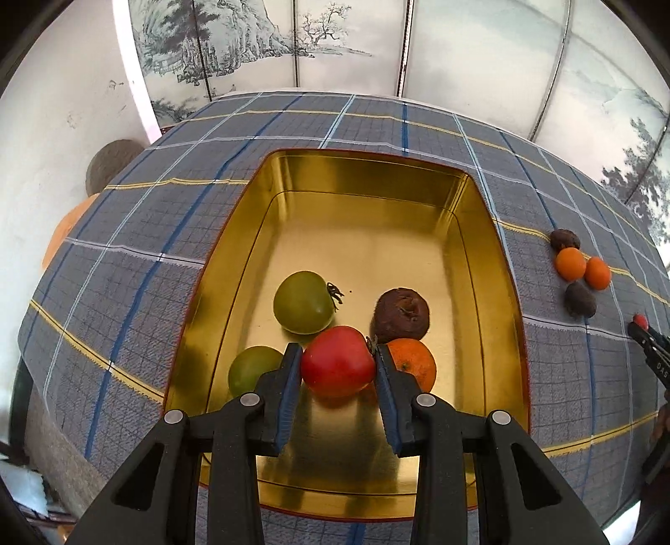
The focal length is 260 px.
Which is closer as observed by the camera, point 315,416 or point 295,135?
point 315,416

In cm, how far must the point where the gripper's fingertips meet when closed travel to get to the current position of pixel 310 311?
2.6

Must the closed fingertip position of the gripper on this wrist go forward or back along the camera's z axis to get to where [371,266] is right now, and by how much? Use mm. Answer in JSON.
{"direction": "forward", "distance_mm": 60}

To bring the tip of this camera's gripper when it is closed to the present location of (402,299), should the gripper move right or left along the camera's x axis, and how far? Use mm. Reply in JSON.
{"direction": "right", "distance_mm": 40}

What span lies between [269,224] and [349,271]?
8.0 cm

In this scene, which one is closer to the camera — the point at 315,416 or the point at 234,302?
the point at 315,416

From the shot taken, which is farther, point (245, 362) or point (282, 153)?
point (282, 153)

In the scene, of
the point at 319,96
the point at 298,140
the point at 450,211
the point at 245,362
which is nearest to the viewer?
the point at 245,362

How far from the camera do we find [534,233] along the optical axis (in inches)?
8.63

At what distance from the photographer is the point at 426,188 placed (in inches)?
8.19

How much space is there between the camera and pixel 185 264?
190 millimetres

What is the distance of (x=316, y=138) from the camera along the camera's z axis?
299mm

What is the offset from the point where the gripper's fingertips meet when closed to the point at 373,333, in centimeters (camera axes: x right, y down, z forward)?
(2.4, -0.3, 3.2)

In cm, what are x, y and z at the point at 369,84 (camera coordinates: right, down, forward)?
(11.7, -69.3, 69.3)

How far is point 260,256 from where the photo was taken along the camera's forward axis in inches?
7.55

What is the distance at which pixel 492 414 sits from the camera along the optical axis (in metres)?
0.061

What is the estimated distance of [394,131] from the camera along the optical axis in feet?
1.051

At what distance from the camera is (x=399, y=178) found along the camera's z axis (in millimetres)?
206

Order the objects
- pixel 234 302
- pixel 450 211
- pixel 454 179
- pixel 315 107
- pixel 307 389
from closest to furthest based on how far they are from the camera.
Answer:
pixel 307 389 < pixel 234 302 < pixel 454 179 < pixel 450 211 < pixel 315 107

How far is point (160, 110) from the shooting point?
100.1 centimetres

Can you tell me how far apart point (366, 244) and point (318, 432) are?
0.141 m

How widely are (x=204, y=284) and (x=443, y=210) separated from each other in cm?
20.9

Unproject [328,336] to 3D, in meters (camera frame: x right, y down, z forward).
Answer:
(-0.003, 0.022, 0.108)

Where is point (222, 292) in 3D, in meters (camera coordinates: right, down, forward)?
(-0.072, 0.005, 0.152)

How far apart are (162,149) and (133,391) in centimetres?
38.2

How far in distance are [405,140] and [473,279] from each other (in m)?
0.231

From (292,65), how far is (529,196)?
41.36 inches
